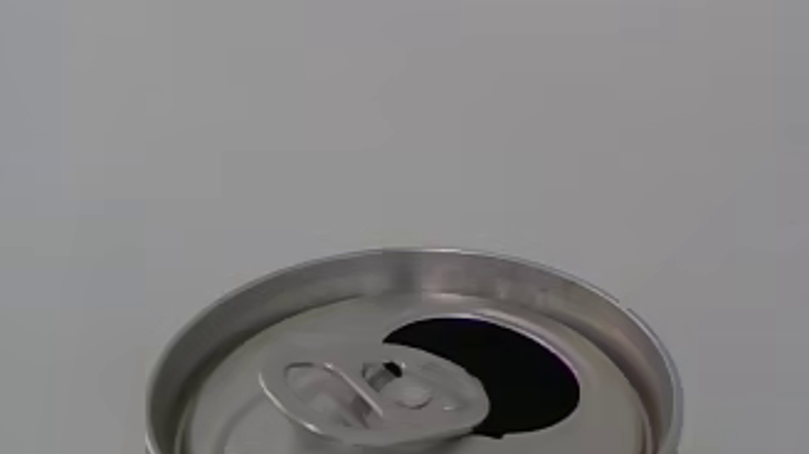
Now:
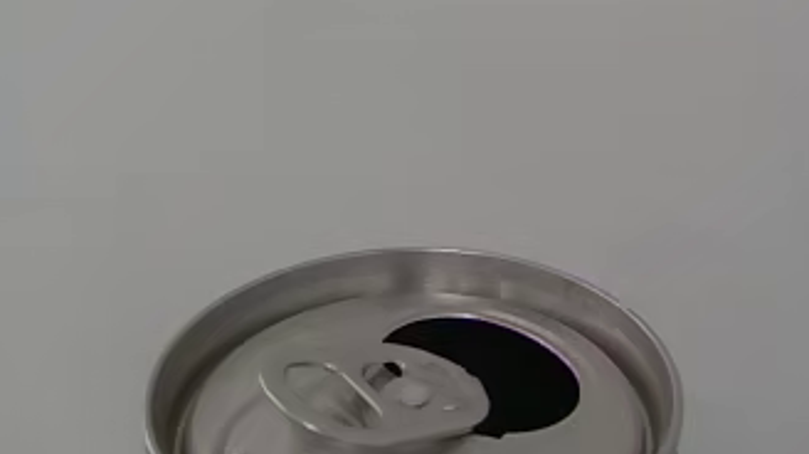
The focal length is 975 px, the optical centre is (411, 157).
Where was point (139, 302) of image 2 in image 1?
[105, 310]
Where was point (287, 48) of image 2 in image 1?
[248, 92]
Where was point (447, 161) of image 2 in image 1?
[384, 201]
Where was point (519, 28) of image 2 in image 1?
[448, 91]
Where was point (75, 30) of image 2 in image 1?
[56, 61]
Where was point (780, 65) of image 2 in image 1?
[661, 139]
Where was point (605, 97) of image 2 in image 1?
[518, 155]
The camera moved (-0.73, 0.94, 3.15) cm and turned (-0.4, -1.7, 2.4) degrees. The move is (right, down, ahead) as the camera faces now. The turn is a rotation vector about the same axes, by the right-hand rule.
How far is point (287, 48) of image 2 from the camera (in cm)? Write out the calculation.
Match in image 1: (248, 92)
Lens distortion: small
With the camera's turn undone = (248, 92) rotated by (0.4, 1.7, -2.4) degrees = (275, 92)
Shift in y = 92 − 48 = 44 px
Pixels from centre = 92 − 157 = -65 px
Depth = (focal length × move down − pixels from centre × move ahead) ÷ shift = (975 × 0.94 − (-65) × 3.15) ÷ 44 = (916.5 − (-204.75)) ÷ 44 = 1121.25 ÷ 44 = 25.5 cm
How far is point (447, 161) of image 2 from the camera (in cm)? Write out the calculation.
Match in image 1: (384, 201)
Lens distortion: small
With the camera's turn undone = (384, 201) rotated by (0.4, 1.7, -2.4) degrees = (415, 195)
Shift in y = 195 − 161 = 34 px
Pixels from centre = 195 − 157 = 38 px
Depth = (focal length × move down − pixels from centre × move ahead) ÷ shift = (975 × 0.94 − 38 × 3.15) ÷ 34 = (916.5 − 119.7) ÷ 34 = 796.8 ÷ 34 = 23.4 cm
